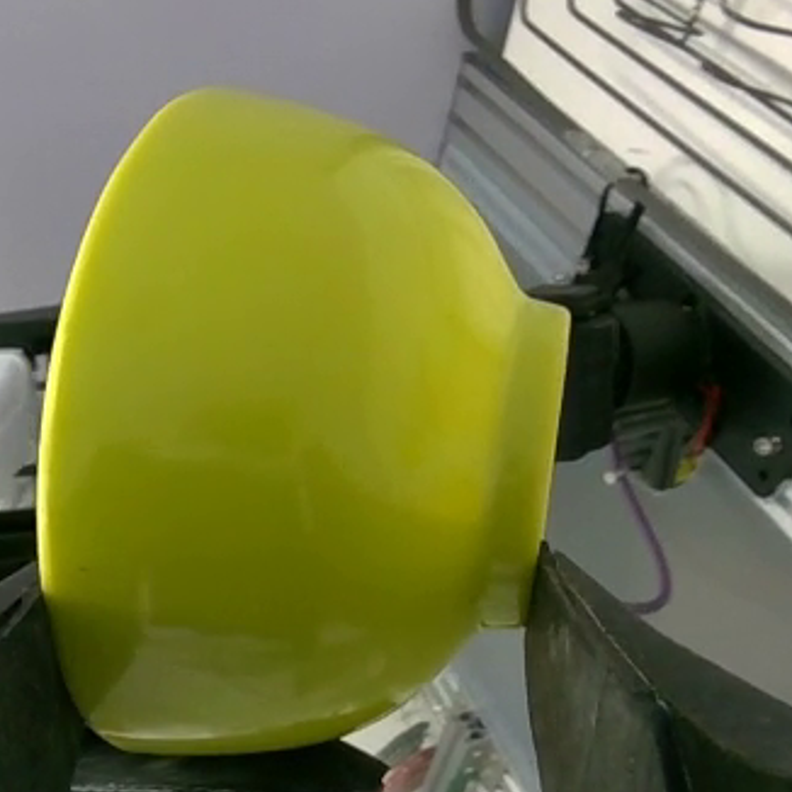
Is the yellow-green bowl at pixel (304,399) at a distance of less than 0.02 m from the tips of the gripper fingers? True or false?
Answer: False
